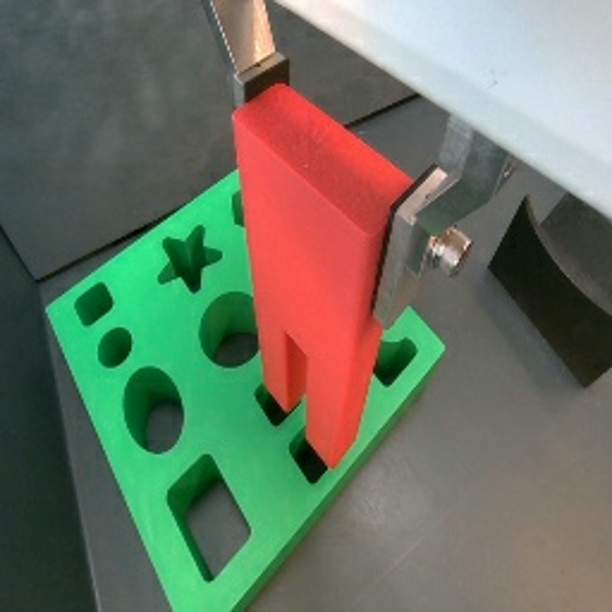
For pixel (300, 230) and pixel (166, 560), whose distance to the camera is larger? pixel (166, 560)
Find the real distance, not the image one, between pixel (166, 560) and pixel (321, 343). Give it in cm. 15.6 centimetres
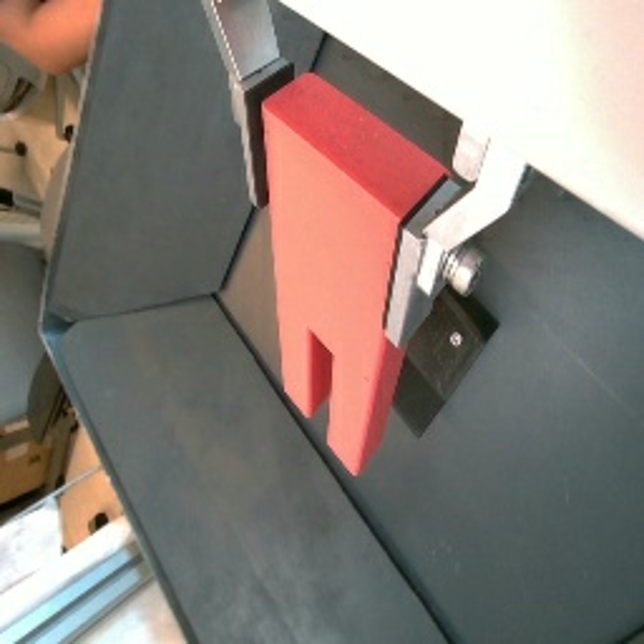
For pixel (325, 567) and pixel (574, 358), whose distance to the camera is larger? pixel (325, 567)
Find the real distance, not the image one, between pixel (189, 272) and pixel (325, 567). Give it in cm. 32.9 centimetres
